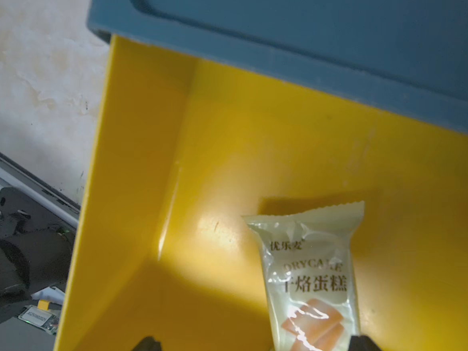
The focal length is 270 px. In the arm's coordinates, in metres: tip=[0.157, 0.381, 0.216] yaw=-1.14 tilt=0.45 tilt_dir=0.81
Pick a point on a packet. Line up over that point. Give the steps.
Packet: pixel (303, 242)
Spot straight below the gripper: (281, 288)
Error right in the picture ≈ 0.010 m
Error up in the picture ≈ 0.022 m
Picture right, in the arm's axes = (cos(yaw), sin(yaw)) = (cos(-1.14), sin(-1.14)) = (0.418, -0.909)
Picture up, in the arm's axes = (-sin(yaw), cos(yaw)) = (0.909, 0.418)
Move = error right × picture right + error up × picture up = 0.010 × (0.418, -0.909) + 0.022 × (0.909, 0.418) = (0.024, 0.000) m
Goal = tip + move = (0.157, 0.381) + (0.024, 0.000) = (0.181, 0.381) m
Length of the move = √(0.024² + 0.000²) = 0.024 m
Lined up before moving (within 0.02 m)? 0.024 ≥ 0.02, so no
